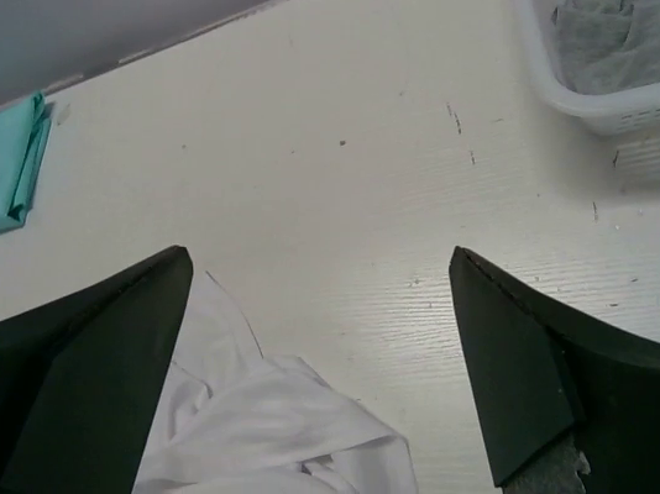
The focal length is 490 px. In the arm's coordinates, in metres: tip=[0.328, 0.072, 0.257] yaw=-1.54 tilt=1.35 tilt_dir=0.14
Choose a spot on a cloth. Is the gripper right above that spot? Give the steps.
Cloth: pixel (247, 422)
Spot straight below the gripper: (474, 357)
Gap right in the image ≈ -0.187 m
Gap up in the image ≈ -0.043 m
Image right, in the arm's axes = (cos(yaw), sin(yaw)) = (cos(-1.54), sin(-1.54)) = (0.031, -1.000)
Image up, in the arm's axes = (-sin(yaw), cos(yaw)) = (1.000, 0.031)
Move = gap right × image right + gap up × image up = -0.187 × (0.031, -1.000) + (-0.043) × (1.000, 0.031) = (-0.049, 0.186) m
Target = tip + move = (0.328, 0.072) + (-0.049, 0.186) = (0.279, 0.258) m
Length of the move = √((-0.049)² + 0.186²) = 0.192 m
Lined up (within 0.02 m)? 0.192 ≥ 0.02, so no
